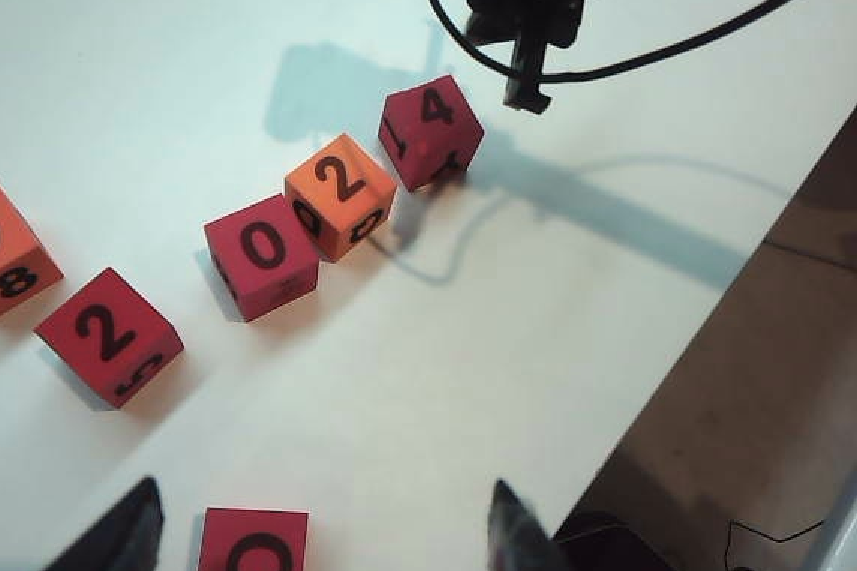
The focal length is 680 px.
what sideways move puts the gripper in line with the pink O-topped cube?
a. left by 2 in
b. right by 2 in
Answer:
a
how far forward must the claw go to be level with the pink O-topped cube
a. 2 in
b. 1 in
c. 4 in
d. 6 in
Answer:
d
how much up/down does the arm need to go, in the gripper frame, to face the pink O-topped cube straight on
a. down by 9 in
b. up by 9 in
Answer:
a
